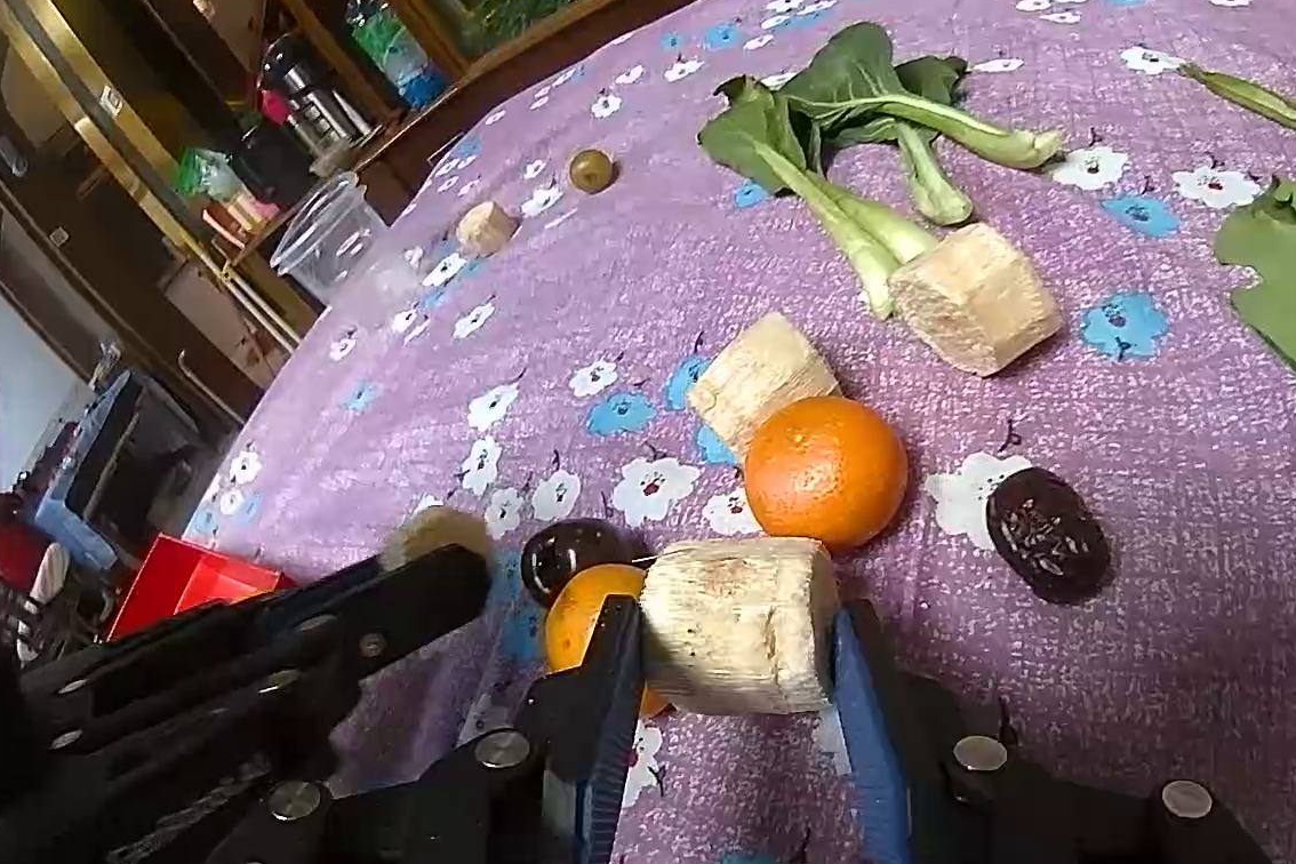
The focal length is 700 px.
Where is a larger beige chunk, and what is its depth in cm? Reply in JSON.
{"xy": [743, 624], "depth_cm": 11.4}
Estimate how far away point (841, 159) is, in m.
0.25
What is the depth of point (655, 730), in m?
0.14
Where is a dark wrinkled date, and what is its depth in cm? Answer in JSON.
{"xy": [1048, 535], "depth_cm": 11.4}
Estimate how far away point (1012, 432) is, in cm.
14.8
